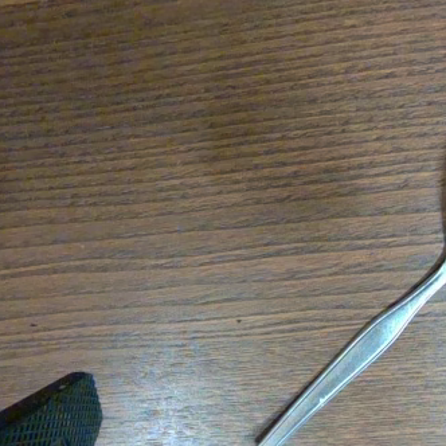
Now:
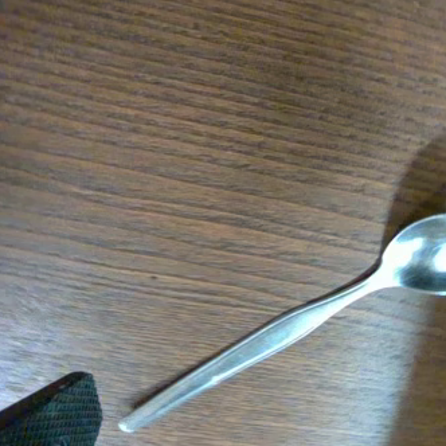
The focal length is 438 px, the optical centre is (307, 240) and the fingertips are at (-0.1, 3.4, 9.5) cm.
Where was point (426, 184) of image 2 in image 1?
out of view
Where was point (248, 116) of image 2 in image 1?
[276, 151]
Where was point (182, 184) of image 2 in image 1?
[237, 231]
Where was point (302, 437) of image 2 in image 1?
[424, 440]
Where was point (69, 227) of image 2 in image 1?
[156, 295]
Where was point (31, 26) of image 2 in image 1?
[80, 138]
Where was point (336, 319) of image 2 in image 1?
[421, 316]
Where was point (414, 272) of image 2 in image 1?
out of view
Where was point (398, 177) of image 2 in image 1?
[438, 162]
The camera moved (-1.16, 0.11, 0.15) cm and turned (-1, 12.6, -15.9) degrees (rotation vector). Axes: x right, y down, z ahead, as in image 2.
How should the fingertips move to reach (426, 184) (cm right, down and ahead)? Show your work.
Same point in image 1: out of view, so can't triangulate
Estimated depth ≈ 12.7 cm
Right of the camera = (x - centre x) * depth / focal length = (426 - 307) * 12.7 / 438 = 3.5 cm
Down from the camera = (y - centre y) * depth / focal length = (184 - 240) * 12.7 / 438 = -1.6 cm
Offset = (right, down, depth) - fingertips = (3.5, -1.6, 12.7) - (-0.1, 3.4, 9.5) = (3.6, -5.0, 3.2) cm
Between the fingers? no
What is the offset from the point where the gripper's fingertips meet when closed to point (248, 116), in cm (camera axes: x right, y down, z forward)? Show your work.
Same point in image 1: (276, 151)
Lens distortion: small
With the camera's turn undone = (276, 151) rotated by (1, -12.6, 15.9) degrees = (205, 121)
Parallax in x = 205 - 248 = -43 px
Pixels from centre = 205 - 307 = -102 px
Depth = (focal length * move right - pixels from centre * move ahead) / parallax = (438 * (-1.16) - (-102) * 0.15) / (-43) = (-508.08 - (-15.3)) / (-43) = -492.78 / (-43) = 11.5 cm
Right of the camera = (x - centre x) * depth / focal length = (248 - 307) * 11.5 / 438 = -1.5 cm
Down from the camera = (y - centre y) * depth / focal length = (116 - 240) * 11.5 / 438 = -3.3 cm
Offset = (right, down, depth) - fingertips = (-1.5, -3.3, 11.5) - (-0.1, 3.4, 9.5) = (-1.4, -6.7, 2.0) cm
Between the fingers? no
